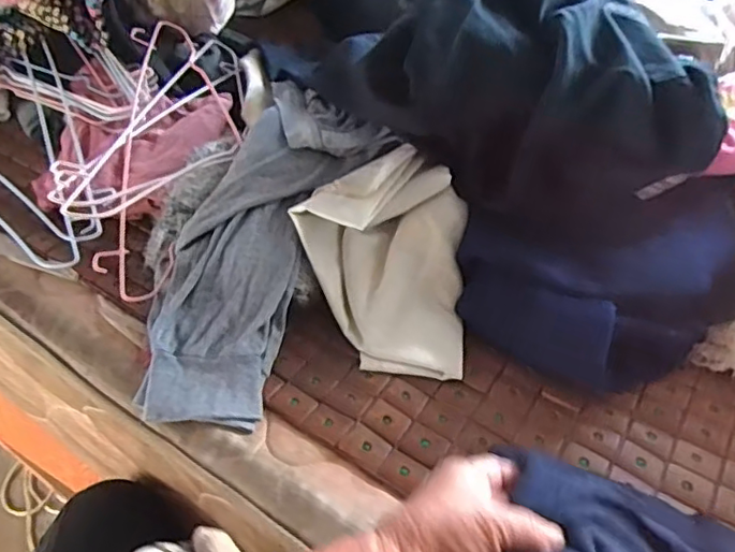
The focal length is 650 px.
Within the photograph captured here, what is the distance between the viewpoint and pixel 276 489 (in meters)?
0.499

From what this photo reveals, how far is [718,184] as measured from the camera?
68.9 cm

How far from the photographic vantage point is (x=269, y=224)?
25.00 inches

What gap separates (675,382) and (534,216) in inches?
8.04

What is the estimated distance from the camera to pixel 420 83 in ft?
2.114

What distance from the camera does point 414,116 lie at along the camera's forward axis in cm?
65.7

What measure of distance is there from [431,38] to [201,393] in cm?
39.8

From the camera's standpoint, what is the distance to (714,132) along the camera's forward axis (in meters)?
0.629

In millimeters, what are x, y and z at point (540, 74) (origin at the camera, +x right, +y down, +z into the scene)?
(161, -191, 646)

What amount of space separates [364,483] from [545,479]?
14.7 centimetres

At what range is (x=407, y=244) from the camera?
65.4cm

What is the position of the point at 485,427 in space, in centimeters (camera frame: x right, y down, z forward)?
(9.8, 13.0, 56.6)

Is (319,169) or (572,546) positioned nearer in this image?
(572,546)

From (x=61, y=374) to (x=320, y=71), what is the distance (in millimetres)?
454

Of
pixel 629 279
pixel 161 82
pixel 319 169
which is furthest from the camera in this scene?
pixel 161 82

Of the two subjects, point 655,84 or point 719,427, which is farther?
point 655,84

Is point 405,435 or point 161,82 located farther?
point 161,82

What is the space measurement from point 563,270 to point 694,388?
155mm

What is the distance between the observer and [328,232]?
0.645 metres

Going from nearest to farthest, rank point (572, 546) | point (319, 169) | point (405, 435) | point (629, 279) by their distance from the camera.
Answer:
point (572, 546) < point (405, 435) < point (629, 279) < point (319, 169)

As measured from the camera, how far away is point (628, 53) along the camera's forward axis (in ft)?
2.151

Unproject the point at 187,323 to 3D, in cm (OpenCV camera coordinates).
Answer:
(-16.6, 4.4, 58.1)

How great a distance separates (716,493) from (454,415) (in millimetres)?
208
